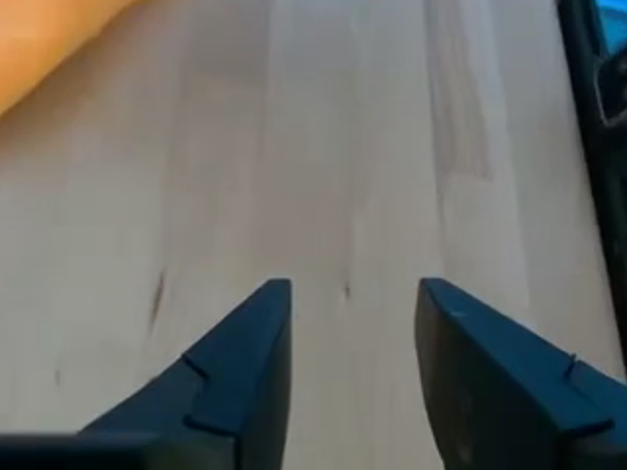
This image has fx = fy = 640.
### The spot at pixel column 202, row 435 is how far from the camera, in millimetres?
59

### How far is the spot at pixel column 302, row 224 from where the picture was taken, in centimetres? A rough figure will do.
32

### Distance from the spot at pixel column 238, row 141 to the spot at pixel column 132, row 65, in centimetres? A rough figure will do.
7

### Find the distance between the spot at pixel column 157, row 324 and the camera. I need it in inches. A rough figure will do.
11

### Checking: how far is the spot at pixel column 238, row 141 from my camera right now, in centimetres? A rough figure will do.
33

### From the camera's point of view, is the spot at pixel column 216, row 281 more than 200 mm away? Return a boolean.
true

